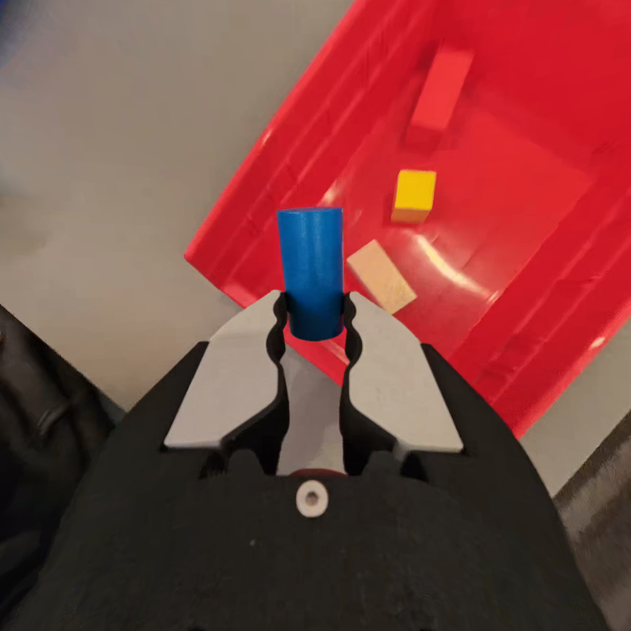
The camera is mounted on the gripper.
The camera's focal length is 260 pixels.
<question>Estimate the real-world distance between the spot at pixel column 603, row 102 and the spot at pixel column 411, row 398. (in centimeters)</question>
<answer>28.1</answer>
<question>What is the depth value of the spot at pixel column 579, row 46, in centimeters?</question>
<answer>17.7</answer>
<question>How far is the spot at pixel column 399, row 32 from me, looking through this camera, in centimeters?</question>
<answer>19.2</answer>
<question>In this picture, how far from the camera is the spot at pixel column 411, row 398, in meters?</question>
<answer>0.073</answer>
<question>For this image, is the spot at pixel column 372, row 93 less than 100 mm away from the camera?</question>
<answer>no</answer>
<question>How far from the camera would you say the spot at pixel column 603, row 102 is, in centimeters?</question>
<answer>19.2</answer>
